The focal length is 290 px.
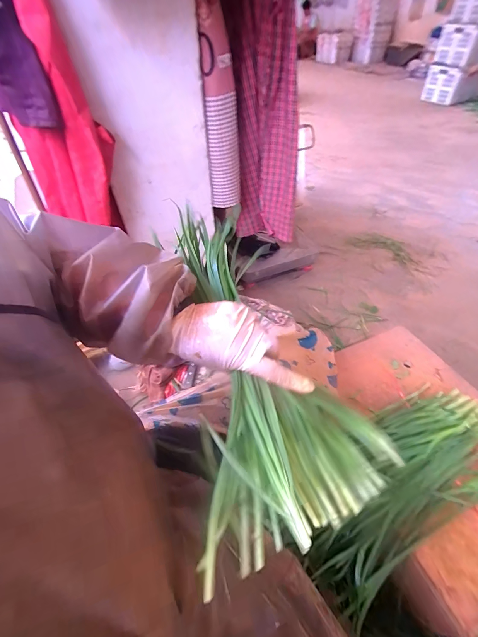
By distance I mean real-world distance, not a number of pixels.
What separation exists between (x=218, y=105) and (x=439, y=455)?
0.902 metres

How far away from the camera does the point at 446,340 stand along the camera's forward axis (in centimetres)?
123.3

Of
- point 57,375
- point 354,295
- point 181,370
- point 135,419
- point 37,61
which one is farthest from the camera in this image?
point 354,295

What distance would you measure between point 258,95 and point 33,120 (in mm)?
531

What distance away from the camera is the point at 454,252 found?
1719mm

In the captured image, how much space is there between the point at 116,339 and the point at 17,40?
21.21 inches

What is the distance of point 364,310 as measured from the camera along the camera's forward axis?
1.346m

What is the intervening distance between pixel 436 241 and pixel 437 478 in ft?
5.521

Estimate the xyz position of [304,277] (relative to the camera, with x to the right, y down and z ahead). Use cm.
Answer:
(34.6, -21.7, 153.5)

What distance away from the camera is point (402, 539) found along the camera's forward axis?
485 mm

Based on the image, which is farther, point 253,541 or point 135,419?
point 135,419

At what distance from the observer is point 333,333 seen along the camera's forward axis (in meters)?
1.258

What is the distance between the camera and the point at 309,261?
1.470 metres

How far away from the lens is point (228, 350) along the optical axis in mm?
303

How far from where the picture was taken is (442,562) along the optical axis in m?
0.479

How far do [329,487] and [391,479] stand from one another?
1.166 ft

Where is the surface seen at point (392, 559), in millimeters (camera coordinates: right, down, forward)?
(248, 390, 470)

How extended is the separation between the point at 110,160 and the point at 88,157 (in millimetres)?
64

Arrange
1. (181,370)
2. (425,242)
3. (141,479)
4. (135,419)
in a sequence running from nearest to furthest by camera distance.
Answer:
(141,479) < (135,419) < (181,370) < (425,242)

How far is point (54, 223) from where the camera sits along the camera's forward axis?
1.073 feet

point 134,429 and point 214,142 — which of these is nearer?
point 134,429

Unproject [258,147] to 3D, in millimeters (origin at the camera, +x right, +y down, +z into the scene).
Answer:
(57, -509, 864)

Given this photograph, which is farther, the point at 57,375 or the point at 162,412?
the point at 162,412
